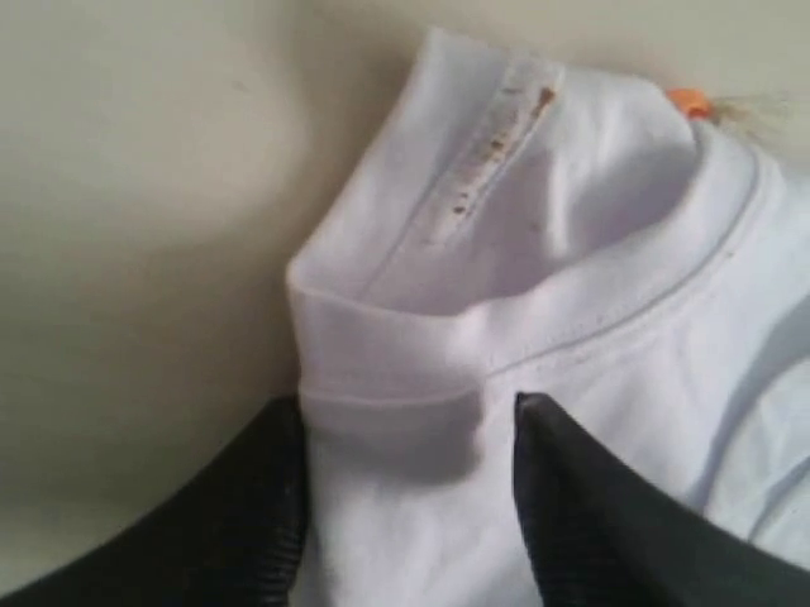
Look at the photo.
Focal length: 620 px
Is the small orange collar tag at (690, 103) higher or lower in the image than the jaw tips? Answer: In the image, the small orange collar tag at (690, 103) appears higher than the jaw tips.
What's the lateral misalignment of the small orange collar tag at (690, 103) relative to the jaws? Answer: Should be 6.9 centimeters right.
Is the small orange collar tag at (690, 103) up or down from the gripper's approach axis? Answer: Move up.
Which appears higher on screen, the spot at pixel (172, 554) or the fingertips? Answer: The fingertips are higher in the image.
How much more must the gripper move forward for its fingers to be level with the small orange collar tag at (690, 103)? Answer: Approx. 5.9 centimeters.
